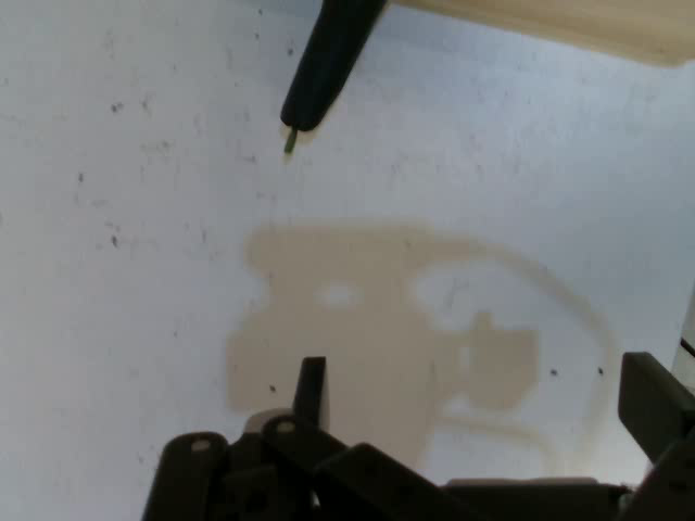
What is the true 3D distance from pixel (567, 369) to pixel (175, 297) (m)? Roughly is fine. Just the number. 0.20
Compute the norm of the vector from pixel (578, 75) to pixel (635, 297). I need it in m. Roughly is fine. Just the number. 0.11
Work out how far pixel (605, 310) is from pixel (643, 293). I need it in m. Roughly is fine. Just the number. 0.02
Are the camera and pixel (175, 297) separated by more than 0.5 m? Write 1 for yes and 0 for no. 0
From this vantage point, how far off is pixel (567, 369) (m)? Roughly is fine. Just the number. 0.33
